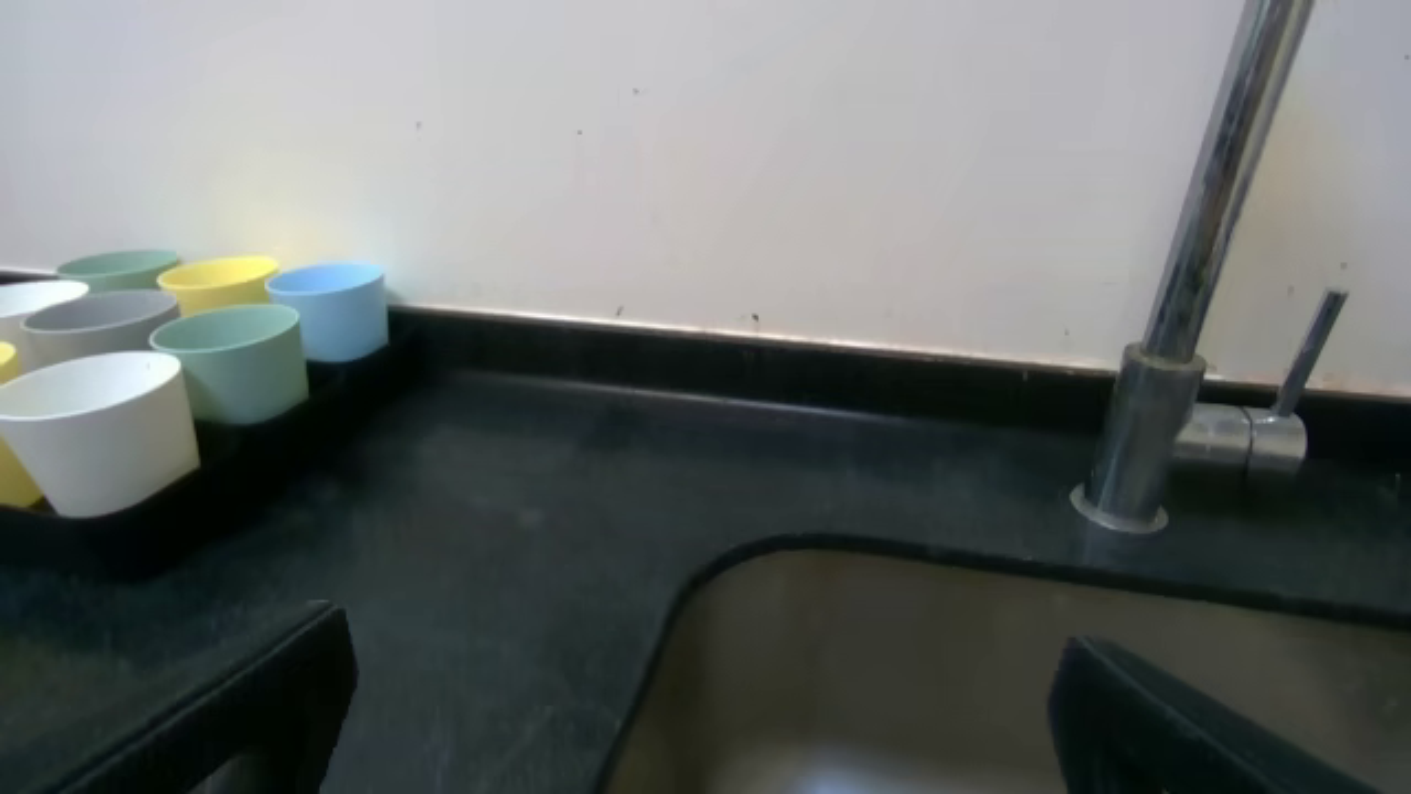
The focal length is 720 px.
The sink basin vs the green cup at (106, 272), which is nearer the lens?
The sink basin, by the look of it.
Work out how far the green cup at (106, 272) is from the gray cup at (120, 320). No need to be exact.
About 13 centimeters, straight-line.
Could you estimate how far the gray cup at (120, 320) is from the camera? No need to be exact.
About 46 centimeters.
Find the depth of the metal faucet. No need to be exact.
35 centimeters from the camera.
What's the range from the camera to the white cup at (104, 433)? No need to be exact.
It's about 33 centimeters away.
